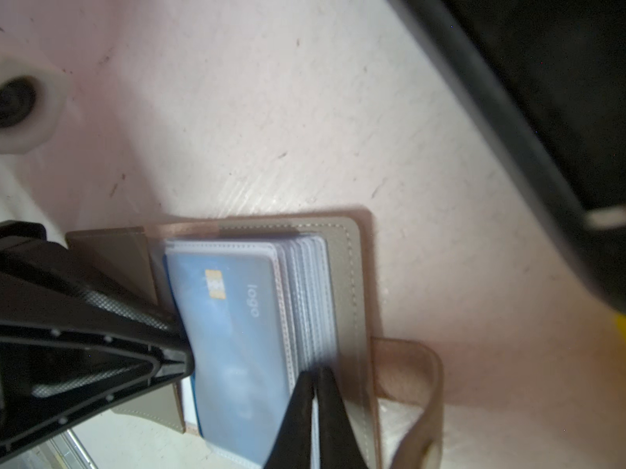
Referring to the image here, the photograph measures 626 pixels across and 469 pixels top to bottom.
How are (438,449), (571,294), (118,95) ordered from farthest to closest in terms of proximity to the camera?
(118,95) → (438,449) → (571,294)

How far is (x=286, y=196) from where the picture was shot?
9.1cm

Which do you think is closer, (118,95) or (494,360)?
(494,360)

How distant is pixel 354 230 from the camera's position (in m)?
0.082

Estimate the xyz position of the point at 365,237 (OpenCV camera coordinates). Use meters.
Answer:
(0.017, 0.001, 0.083)

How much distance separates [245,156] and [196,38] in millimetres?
41

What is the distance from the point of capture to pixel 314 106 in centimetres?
7.9

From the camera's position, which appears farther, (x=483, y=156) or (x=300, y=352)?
(x=300, y=352)

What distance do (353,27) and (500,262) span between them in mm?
72

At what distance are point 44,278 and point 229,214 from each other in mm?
74

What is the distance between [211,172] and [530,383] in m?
0.121

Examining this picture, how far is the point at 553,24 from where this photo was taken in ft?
0.172

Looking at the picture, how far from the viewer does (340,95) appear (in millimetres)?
75

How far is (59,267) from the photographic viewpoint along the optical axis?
0.348ft

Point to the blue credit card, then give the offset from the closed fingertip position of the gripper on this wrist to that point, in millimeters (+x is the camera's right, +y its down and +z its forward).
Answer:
(231, 324), offset (-33, -17, 10)

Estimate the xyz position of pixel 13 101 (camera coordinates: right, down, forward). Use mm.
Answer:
(-97, -41, 86)

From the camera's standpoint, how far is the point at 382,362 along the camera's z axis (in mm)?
90

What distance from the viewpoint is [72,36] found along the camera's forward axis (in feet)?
0.385
